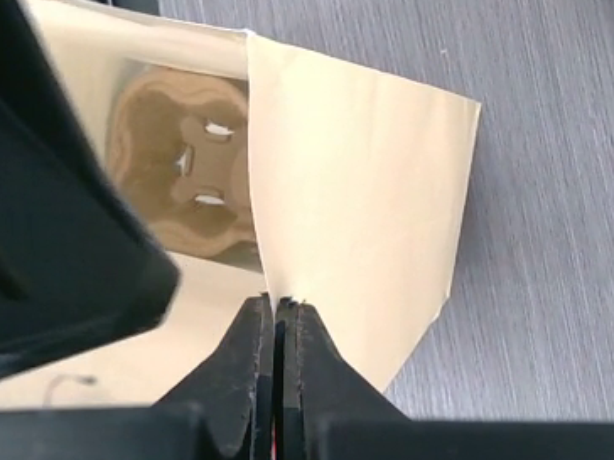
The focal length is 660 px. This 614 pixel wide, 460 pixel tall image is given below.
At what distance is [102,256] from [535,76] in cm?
35.0

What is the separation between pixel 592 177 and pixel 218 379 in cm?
34.8

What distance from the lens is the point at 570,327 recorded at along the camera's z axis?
1.288 ft

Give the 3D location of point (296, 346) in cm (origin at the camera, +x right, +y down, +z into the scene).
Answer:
(-0.2, 2.0, 11.3)

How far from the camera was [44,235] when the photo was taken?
0.092 m

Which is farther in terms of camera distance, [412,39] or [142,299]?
[412,39]

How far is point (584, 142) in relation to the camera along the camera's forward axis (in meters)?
0.389

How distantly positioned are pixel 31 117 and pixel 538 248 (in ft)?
1.162

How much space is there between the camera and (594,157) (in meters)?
0.388

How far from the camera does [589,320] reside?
39.1cm

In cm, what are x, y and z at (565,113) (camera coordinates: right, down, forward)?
(15.2, -6.9, 39.1)

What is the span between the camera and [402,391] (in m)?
0.412

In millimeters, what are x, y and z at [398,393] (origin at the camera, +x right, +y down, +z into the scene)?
(57, 102, 412)

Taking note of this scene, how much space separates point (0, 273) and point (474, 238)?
1.137ft

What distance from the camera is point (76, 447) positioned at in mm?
33

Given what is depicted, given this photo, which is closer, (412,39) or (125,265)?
(125,265)

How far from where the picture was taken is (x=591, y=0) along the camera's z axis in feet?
1.269

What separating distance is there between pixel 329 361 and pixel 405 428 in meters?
0.072

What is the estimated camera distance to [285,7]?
42.1 centimetres

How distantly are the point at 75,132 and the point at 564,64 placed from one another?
1.180 ft
